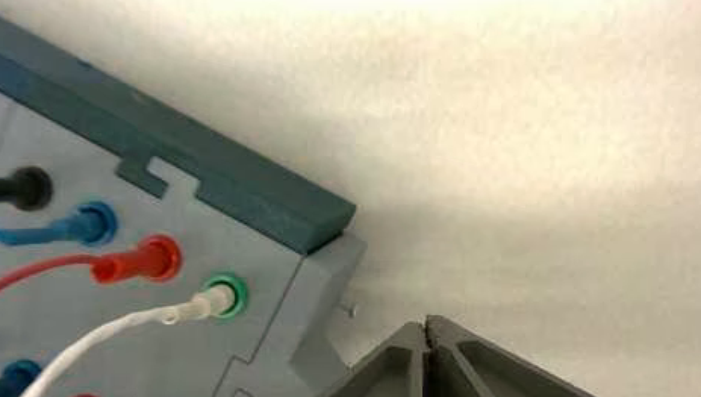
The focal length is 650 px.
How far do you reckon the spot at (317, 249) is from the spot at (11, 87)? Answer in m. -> About 0.105m
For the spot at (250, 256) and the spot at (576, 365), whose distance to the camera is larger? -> The spot at (576, 365)
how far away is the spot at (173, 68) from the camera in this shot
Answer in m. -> About 0.283m
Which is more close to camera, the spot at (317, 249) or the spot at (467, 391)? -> The spot at (467, 391)
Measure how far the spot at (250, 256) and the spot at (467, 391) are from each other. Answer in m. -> About 0.105m
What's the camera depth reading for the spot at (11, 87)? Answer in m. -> About 0.203m
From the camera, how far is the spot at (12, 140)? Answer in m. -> About 0.203m
